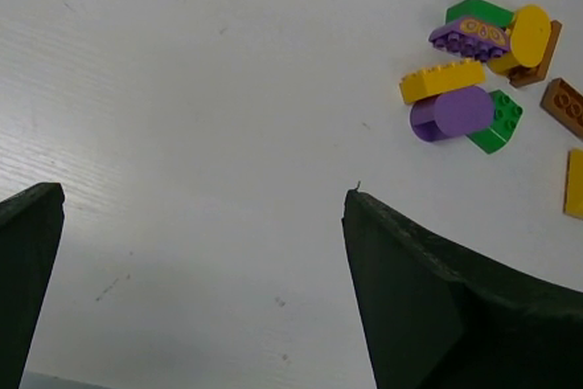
Pulling the purple rounded brick at (456, 113) toward the side edge of the photo it's farthest from: right or left? left
To set a cup down as far from the purple rounded brick at (456, 113) as possible, which side of the image should it go on, left or right? left
Facing the same way as the lens, would the yellow brick at (436, 80) be off to your right or left? right
Starting from the middle of the photo, should the arm slide right or left to touch the yellow brick at (436, 80)? right
